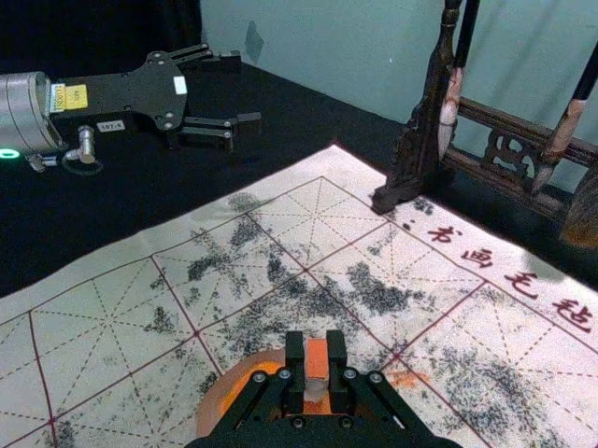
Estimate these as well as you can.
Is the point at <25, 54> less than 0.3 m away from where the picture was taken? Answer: nope
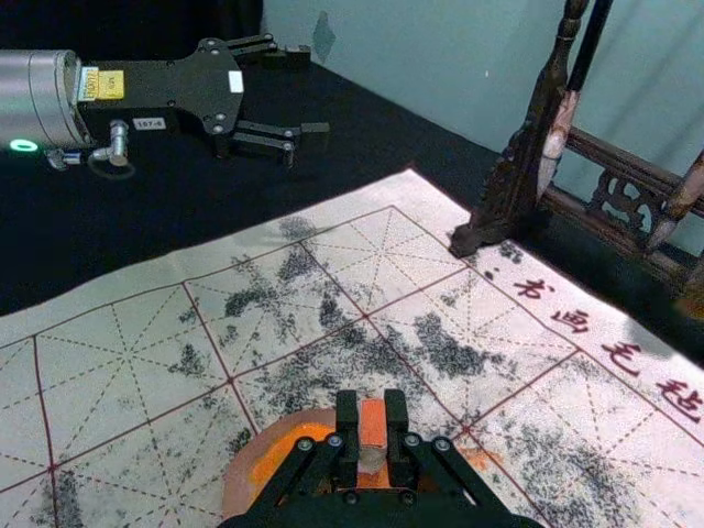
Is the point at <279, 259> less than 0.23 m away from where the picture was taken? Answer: nope
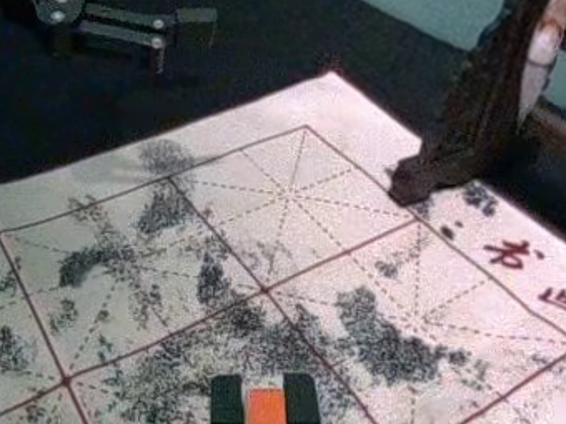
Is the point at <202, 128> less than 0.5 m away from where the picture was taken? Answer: yep
